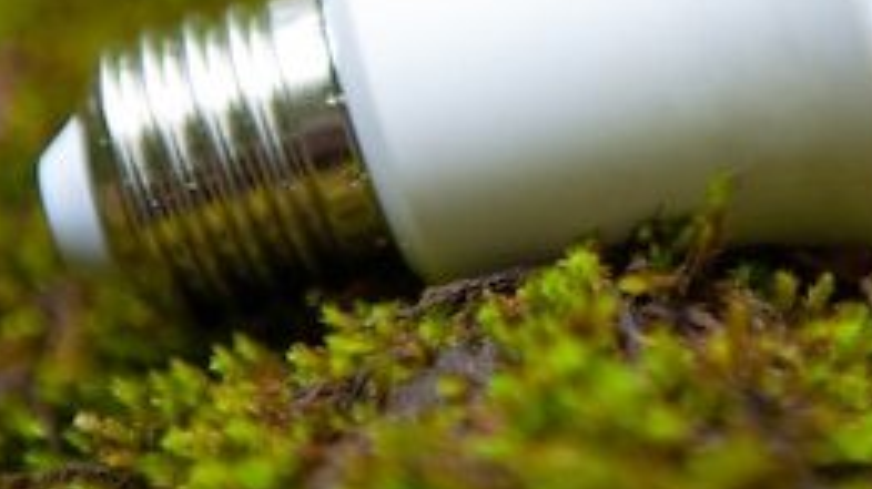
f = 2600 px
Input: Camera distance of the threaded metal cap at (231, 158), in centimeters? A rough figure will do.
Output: 23 cm.
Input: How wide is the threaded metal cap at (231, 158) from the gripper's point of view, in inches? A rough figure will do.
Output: 1 in.
